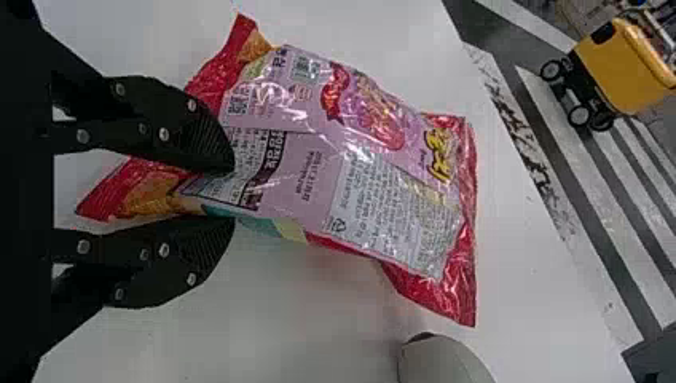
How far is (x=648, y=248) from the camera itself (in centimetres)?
270.3

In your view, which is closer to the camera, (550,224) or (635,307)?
(550,224)

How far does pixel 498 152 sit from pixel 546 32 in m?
4.88

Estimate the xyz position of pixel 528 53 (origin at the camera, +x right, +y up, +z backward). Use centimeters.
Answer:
(187.2, 138.2, -347.8)

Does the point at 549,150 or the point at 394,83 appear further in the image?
the point at 549,150

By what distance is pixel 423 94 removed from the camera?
0.42m

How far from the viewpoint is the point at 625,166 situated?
341.9 centimetres

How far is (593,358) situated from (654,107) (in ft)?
21.52

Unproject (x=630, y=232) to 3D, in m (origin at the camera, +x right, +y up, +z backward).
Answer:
(2.234, -0.328, -2.670)

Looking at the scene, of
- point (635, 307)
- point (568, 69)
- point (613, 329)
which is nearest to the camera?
point (613, 329)

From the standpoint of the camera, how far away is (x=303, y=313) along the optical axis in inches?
8.49

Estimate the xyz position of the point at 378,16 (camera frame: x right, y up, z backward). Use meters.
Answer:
(0.047, 0.231, -0.459)

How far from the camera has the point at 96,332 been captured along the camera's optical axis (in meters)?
0.17

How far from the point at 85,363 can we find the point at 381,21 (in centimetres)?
45.9

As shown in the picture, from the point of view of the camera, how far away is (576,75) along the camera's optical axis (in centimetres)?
315.4

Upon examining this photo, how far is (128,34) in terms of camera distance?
24.5 centimetres

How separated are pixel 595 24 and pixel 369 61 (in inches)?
286.40

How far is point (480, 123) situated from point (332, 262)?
326 millimetres

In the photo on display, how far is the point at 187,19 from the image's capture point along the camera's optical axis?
28.3 centimetres

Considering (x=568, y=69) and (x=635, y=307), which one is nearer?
(x=635, y=307)

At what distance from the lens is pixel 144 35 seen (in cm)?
25.1

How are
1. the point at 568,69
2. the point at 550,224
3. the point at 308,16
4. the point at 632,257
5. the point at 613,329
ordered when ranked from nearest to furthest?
the point at 308,16 < the point at 550,224 < the point at 613,329 < the point at 632,257 < the point at 568,69

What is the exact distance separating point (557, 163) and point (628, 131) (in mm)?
2550
